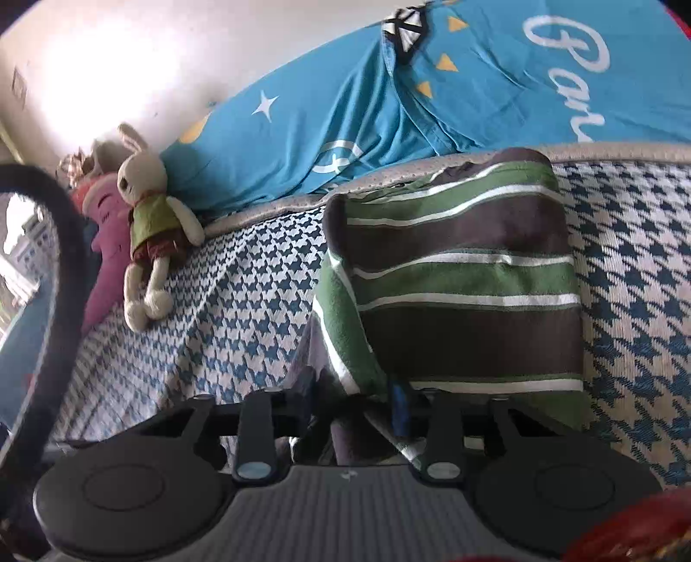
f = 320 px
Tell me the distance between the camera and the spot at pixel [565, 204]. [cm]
Approximately 18.2 cm.
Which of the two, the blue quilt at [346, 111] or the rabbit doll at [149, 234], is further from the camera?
It's the rabbit doll.
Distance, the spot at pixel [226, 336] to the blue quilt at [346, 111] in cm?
That's roughly 25.7 cm.
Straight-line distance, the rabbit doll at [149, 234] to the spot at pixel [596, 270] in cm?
Around 52.0 cm, point to point.
